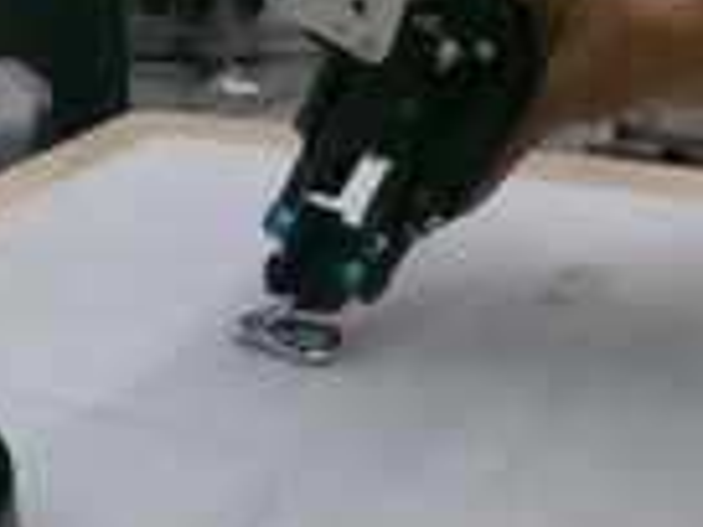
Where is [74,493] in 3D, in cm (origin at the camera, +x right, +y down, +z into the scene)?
(-8.8, 7.3, 34.6)

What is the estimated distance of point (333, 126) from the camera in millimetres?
436

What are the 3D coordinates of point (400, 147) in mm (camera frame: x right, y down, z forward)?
(17, -42, 429)

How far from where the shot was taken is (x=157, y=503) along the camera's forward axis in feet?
1.128

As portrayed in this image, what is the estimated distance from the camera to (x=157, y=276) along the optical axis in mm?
508

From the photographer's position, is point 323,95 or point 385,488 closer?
point 385,488

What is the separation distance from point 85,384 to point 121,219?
0.584 ft

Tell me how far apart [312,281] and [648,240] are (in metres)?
0.201

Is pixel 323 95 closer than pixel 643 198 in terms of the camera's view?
Yes

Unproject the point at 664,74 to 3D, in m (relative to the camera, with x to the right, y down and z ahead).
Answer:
(0.111, -0.067, 0.426)

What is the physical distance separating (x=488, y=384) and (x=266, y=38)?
3.493 metres

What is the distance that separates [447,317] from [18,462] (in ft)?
0.635

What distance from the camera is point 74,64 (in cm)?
151.1

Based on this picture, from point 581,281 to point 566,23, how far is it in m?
0.134

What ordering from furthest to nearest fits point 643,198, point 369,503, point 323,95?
point 643,198, point 323,95, point 369,503

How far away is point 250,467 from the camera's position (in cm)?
36.5

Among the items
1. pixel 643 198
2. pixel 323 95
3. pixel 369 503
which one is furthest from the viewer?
pixel 643 198

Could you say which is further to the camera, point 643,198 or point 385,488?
point 643,198

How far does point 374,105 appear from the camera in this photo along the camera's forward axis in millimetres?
429

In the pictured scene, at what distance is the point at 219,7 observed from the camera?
3.669 metres

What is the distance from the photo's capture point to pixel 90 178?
635 mm

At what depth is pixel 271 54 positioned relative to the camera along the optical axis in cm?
376.1

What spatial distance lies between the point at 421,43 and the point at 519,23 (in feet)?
0.116
